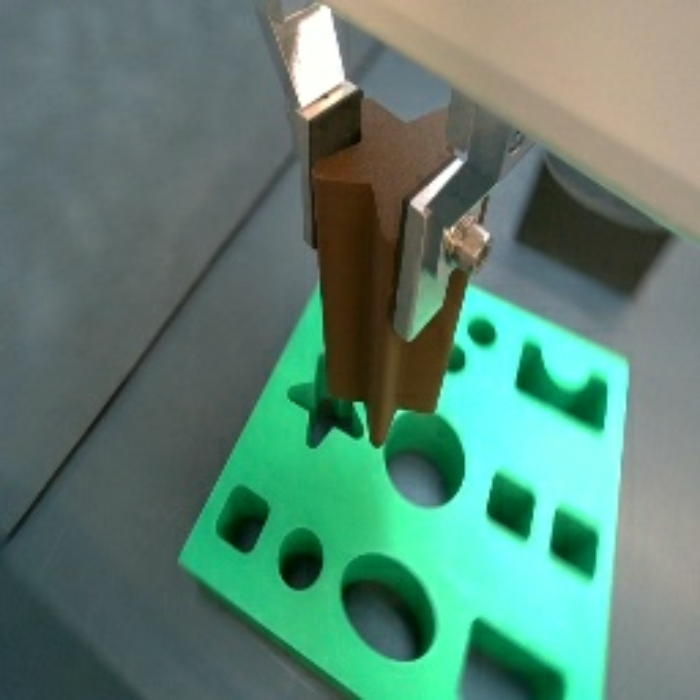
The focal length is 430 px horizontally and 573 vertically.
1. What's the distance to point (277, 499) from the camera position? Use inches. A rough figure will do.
I'd say 10 in.
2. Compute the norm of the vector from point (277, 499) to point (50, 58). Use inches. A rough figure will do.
~12 in
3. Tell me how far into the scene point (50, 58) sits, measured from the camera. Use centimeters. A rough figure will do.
I'd say 32 cm.
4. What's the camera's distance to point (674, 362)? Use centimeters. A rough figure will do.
That's 37 cm.
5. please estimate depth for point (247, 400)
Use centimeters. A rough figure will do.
I'd say 35 cm.
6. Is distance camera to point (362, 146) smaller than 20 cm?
Yep
